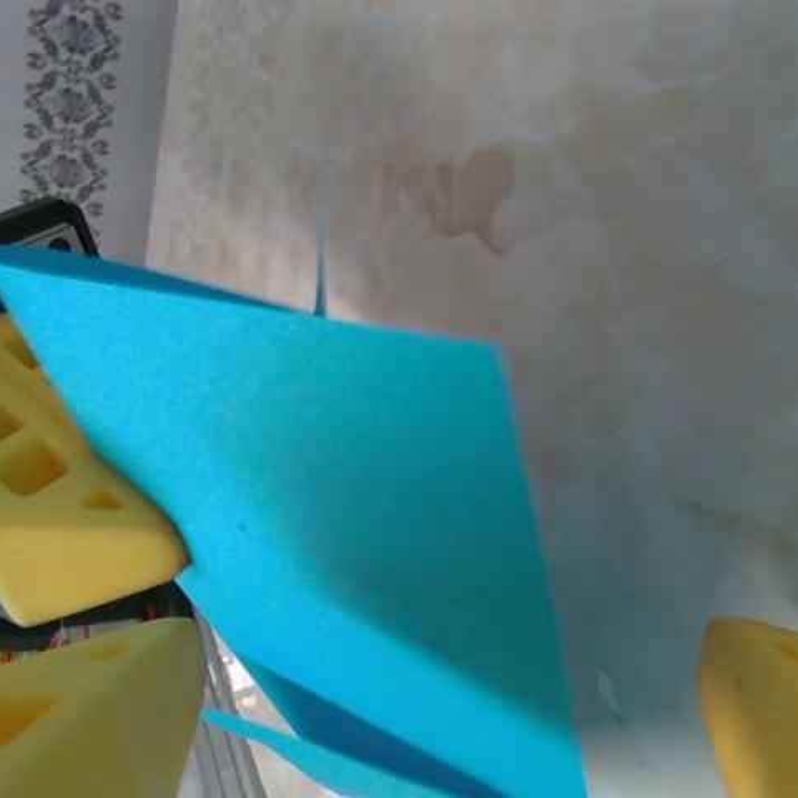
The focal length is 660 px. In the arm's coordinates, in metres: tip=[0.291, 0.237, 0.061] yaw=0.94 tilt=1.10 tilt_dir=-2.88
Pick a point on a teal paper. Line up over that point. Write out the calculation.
Teal paper: at (333, 464)
Going straight down, the gripper lands at: (453, 653)
Gap right in the image ≈ 0.012 m (as if seen from straight overhead; perspective puts the point's pixel left of the landing spot)
Gap up in the image ≈ 0.026 m
Image right, in the arm's axes = (cos(yaw), sin(yaw)) = (cos(0.94), sin(0.94)) = (0.590, 0.808)
Image up, in the arm's axes = (-sin(yaw), cos(yaw)) = (-0.808, 0.590)
Move = gap right × image right + gap up × image up = 0.012 × (0.590, 0.808) + 0.026 × (-0.808, 0.590) = (-0.014, 0.025) m
New position = tip + move = (0.291, 0.237) + (-0.014, 0.025) = (0.277, 0.262) m
Length of the move = √((-0.014)² + 0.025²) = 0.029 m
Lined up before moving (within 0.02 m)? 0.029 ≥ 0.02, so no
